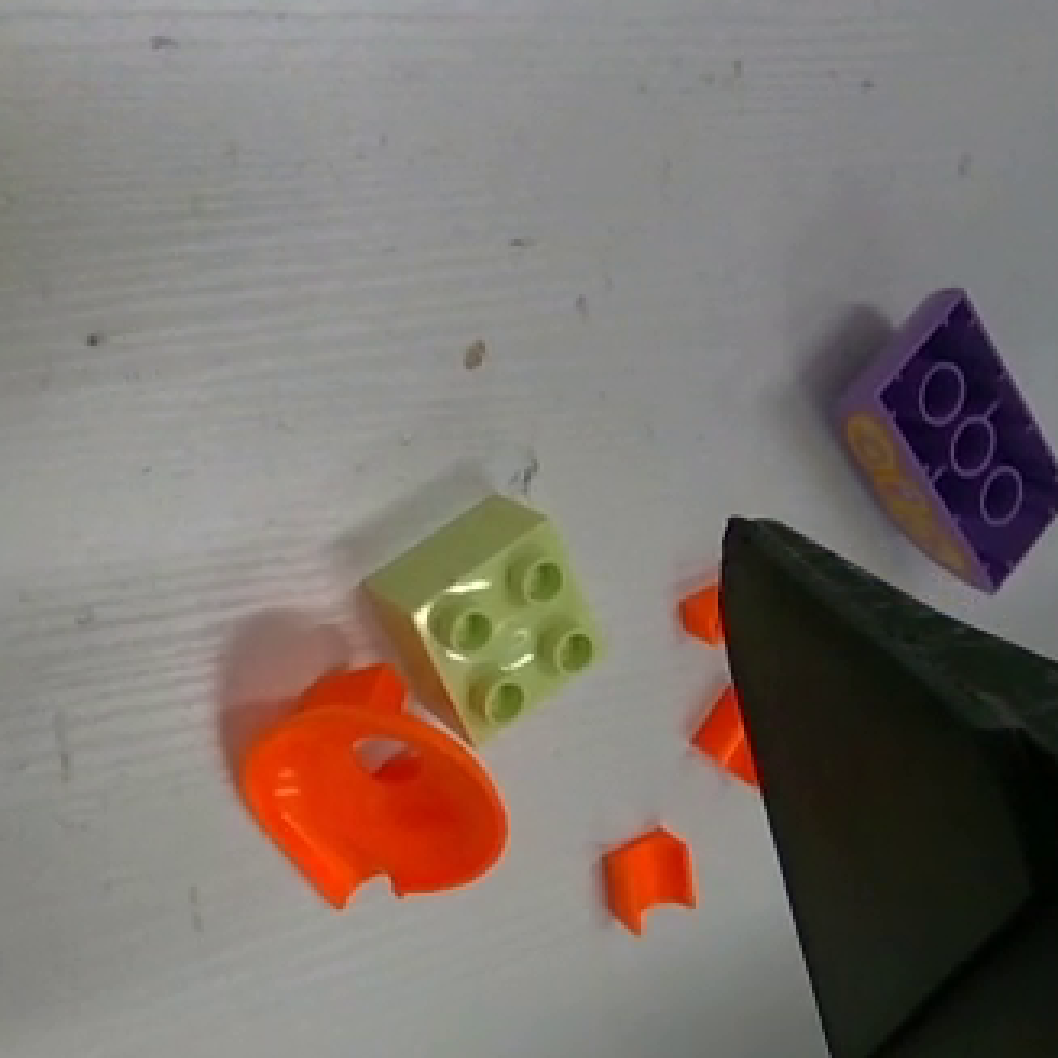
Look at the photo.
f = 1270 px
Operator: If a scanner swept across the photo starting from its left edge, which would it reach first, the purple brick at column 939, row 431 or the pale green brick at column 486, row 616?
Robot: the pale green brick
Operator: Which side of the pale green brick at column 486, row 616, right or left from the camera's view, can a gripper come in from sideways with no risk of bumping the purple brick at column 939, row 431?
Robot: left
